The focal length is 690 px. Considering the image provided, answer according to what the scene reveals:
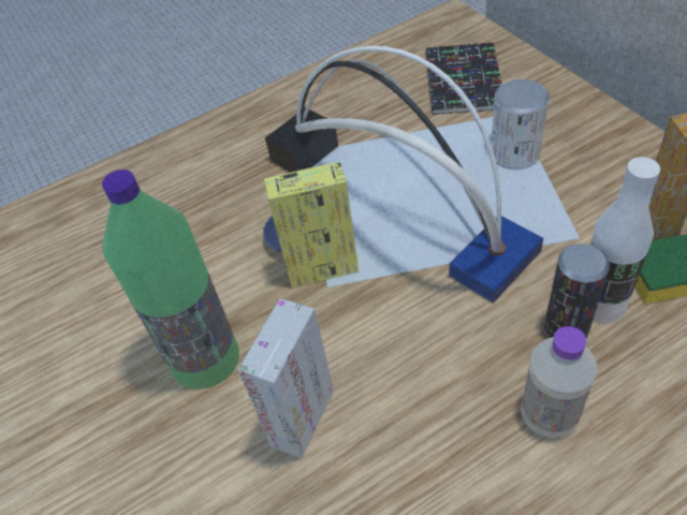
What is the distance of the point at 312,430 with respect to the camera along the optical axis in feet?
2.58

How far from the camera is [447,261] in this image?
93.0cm

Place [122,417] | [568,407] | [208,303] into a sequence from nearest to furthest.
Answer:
[568,407] → [208,303] → [122,417]

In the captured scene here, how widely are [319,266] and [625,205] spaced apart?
1.248ft

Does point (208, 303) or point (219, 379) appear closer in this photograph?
point (208, 303)

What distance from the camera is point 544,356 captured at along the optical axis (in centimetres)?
68.8

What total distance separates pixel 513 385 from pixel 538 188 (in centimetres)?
32.5

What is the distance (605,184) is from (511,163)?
0.443ft

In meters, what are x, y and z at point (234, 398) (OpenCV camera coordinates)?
(-0.131, 0.169, 0.832)

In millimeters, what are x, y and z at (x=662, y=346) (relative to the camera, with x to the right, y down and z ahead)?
(376, 104, 817)

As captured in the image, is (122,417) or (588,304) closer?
(588,304)

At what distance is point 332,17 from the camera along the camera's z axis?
8.198 ft

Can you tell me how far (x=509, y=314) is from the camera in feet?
2.84

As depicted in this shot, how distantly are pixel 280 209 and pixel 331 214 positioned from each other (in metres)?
0.06

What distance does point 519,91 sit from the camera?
967 mm

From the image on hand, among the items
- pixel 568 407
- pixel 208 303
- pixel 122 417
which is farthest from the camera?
pixel 122 417

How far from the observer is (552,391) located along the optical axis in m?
0.69

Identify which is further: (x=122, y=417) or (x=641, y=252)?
(x=122, y=417)

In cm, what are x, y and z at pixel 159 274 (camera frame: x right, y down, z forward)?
(-17.9, 1.6, 67.5)

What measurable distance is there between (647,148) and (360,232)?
447 millimetres

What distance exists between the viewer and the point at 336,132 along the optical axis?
107.4 cm

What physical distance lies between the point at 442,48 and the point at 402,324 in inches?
22.69

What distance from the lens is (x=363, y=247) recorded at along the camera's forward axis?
0.96 metres
